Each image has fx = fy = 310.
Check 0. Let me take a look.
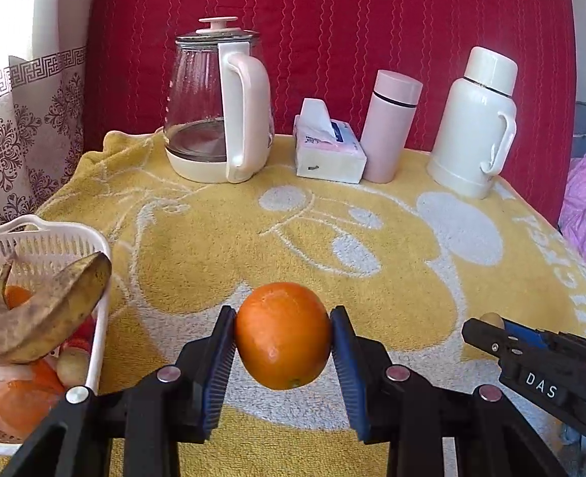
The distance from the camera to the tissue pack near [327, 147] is 39.8 centimetres.
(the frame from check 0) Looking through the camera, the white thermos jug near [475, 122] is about 39.6 centimetres away.
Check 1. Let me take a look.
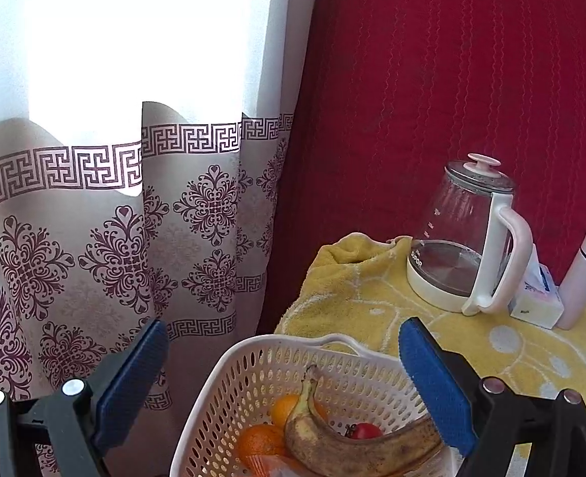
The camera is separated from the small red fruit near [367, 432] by 20.3 centimetres.
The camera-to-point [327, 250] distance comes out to 46.4 centimetres.
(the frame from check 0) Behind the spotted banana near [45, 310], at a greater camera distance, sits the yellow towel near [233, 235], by 18.1 centimetres.
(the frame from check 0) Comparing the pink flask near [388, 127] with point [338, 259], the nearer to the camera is point [338, 259].
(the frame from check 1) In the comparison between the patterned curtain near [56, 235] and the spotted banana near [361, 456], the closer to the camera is the spotted banana.
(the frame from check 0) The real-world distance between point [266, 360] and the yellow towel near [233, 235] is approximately 20.8 centimetres.
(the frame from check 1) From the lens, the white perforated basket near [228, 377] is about 19.7 centimetres away.
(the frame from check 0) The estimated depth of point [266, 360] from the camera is 9.8 centimetres.
